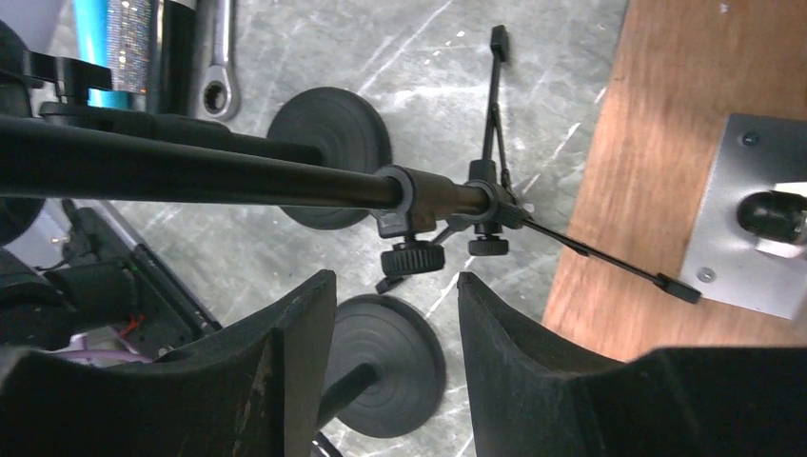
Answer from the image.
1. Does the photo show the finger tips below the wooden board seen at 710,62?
Yes.
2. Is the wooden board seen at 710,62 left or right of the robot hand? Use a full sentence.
With the gripper as reference, the wooden board seen at 710,62 sits to the right.
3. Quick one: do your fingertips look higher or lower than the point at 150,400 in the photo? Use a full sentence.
The fingertips are higher in the photo.
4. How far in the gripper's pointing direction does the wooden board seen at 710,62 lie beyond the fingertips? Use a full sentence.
The approach-axis offset between the TCP and the wooden board seen at 710,62 is 5.1 inches.
